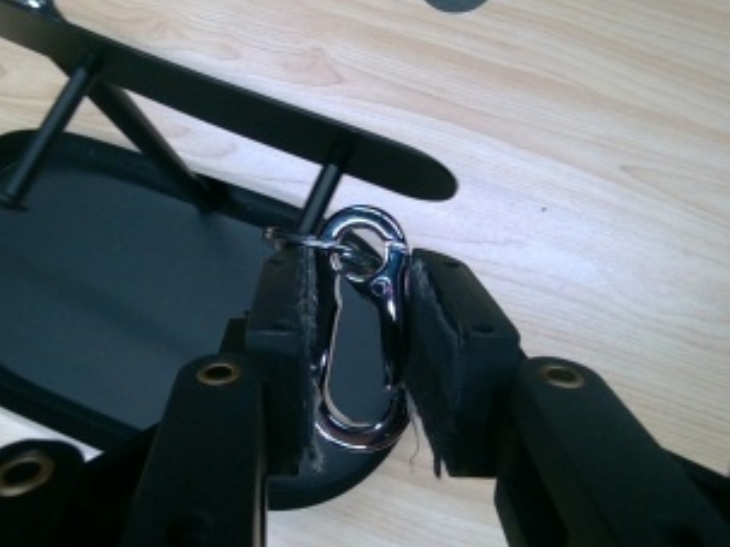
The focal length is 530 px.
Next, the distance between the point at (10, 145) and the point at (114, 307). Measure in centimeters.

11.5 cm

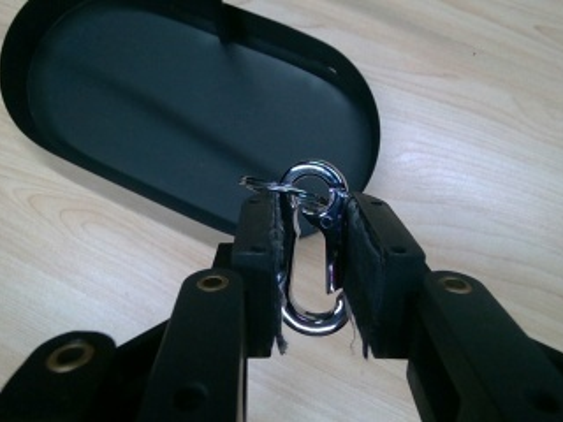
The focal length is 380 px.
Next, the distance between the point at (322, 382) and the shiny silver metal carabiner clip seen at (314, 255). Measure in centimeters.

8.9 cm

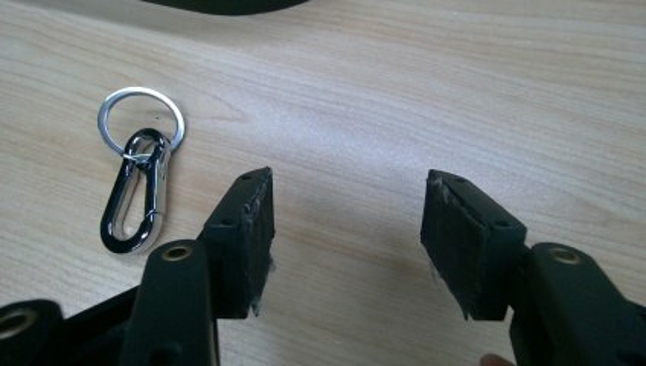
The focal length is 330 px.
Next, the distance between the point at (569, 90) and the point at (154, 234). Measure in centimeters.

16.9 cm

